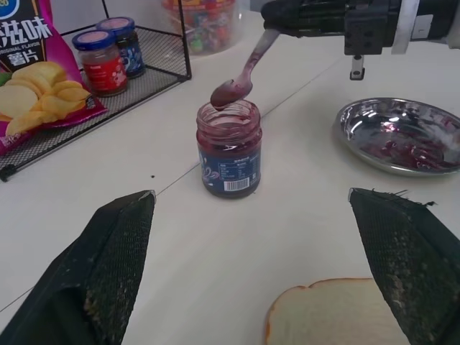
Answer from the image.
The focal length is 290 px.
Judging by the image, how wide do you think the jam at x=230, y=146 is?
5.4 centimetres

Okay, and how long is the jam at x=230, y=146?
8.4 centimetres

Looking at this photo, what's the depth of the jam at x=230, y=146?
22.9 centimetres

